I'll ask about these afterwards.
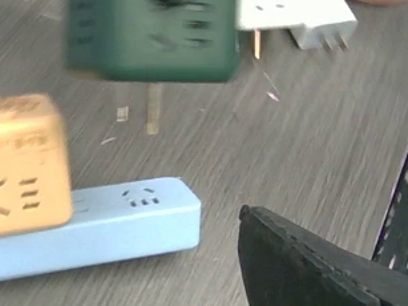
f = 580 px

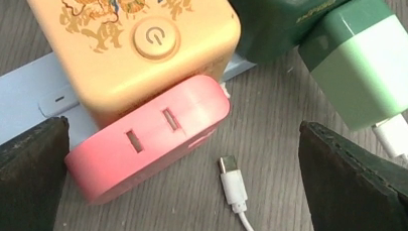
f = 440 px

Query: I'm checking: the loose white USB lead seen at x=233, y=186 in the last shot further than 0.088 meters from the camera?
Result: yes
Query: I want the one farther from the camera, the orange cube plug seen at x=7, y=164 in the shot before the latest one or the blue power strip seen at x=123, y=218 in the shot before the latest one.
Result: the blue power strip
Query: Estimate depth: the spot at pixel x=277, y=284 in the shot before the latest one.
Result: ~0.128 meters
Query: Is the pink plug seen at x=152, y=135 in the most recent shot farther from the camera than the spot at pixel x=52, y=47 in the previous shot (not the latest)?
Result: no
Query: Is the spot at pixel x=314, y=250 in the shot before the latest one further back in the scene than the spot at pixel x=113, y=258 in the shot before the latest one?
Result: no
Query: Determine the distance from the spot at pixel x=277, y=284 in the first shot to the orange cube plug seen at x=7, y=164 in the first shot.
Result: ~0.169 meters
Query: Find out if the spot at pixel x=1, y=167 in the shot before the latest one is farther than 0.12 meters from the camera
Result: yes
